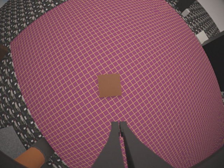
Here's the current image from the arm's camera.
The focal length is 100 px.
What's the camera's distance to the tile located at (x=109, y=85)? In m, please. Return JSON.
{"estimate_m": 0.313}

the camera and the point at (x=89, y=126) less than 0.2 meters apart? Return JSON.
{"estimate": false}

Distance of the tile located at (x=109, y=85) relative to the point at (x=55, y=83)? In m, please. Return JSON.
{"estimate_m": 0.181}

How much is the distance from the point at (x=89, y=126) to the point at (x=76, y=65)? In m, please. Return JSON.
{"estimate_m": 0.202}

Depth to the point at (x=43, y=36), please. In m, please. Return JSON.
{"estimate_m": 0.315}

